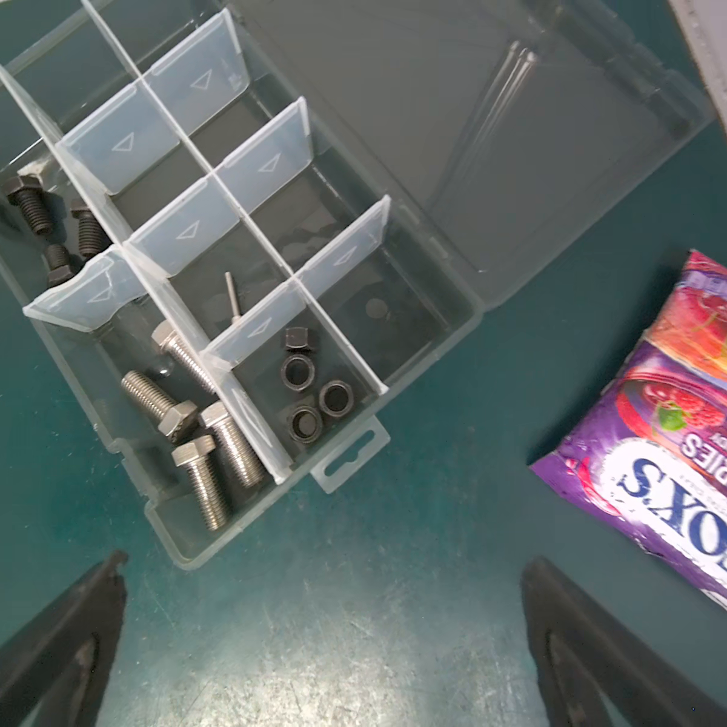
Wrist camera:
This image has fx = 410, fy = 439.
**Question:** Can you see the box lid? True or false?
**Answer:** true

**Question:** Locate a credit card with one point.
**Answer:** not in view

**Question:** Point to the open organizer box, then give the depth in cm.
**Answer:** (124,142), 26.5 cm

